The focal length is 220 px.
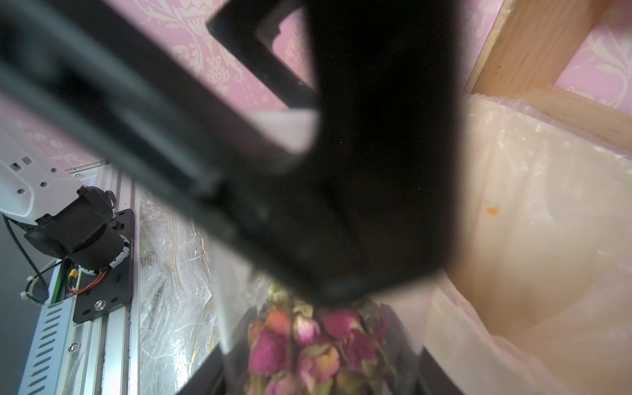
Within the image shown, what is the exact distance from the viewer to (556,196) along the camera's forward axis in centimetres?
20.3

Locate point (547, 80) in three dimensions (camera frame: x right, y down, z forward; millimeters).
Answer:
(391, -185, 373)

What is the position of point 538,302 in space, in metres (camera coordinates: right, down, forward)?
(0.224, 0.098, 0.225)

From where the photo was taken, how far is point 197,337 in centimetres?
32.3

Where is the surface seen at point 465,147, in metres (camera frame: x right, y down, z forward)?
(0.166, -0.052, 0.247)

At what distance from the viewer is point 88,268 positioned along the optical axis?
14.38 inches

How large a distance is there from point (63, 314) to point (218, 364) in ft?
1.515

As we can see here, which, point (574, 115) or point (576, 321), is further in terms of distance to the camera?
point (574, 115)

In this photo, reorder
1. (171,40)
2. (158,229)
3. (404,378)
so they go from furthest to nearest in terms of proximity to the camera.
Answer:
1. (171,40)
2. (158,229)
3. (404,378)

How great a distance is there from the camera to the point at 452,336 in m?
0.094

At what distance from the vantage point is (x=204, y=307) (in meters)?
0.350

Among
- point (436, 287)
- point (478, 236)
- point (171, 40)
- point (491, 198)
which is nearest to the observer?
point (436, 287)

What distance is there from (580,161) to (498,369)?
0.204m

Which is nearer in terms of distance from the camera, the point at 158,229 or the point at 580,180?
the point at 580,180

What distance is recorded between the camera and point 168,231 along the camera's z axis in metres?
0.439

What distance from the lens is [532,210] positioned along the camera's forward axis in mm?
222

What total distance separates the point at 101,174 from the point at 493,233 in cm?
79.6

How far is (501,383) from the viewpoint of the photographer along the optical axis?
0.273 feet

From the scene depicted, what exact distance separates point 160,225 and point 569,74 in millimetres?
783

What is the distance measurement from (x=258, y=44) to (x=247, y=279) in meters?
0.078

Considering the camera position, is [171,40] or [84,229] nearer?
[84,229]

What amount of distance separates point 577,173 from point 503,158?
5.4 centimetres

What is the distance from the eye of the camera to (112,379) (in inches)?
11.55
